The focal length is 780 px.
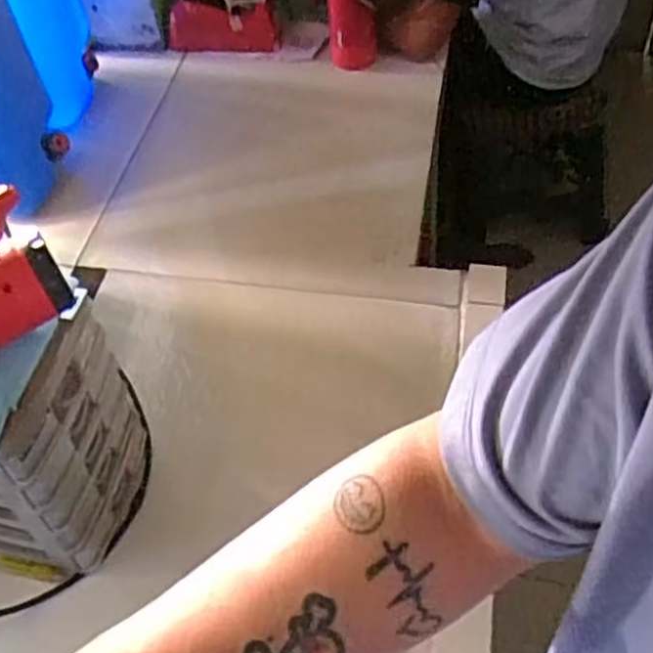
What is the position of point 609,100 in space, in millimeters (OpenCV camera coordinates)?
(610, -487, 1624)

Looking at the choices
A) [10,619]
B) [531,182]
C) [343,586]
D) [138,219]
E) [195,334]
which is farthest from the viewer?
[531,182]

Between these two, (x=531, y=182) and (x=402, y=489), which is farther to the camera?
(x=531, y=182)

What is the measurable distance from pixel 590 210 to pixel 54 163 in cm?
130.5

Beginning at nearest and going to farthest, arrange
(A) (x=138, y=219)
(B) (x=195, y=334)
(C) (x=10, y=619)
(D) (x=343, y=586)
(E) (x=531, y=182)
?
(D) (x=343, y=586) < (C) (x=10, y=619) < (B) (x=195, y=334) < (A) (x=138, y=219) < (E) (x=531, y=182)

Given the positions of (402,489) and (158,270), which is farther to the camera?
(158,270)

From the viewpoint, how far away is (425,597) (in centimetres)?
37.4

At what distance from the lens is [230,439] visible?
0.908 meters

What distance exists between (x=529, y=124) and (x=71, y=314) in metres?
1.232

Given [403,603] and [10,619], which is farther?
[10,619]

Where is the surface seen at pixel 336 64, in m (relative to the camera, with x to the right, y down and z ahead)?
(0.018, -0.441, 1.259)

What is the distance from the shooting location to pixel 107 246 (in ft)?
3.491

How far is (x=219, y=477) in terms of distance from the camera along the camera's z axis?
882 mm

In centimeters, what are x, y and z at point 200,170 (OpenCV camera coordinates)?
(-18.7, -23.3, 113.4)

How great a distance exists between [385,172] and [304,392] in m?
0.374

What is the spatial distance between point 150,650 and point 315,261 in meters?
0.703

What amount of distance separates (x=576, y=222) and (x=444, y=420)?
164.8 cm

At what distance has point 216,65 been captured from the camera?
1.271 meters

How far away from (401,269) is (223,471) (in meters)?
0.336

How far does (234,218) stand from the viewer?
1.084 meters

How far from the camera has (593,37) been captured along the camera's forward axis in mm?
1373

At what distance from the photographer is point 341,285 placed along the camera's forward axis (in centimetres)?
100.0

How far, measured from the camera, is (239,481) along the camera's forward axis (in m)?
0.881
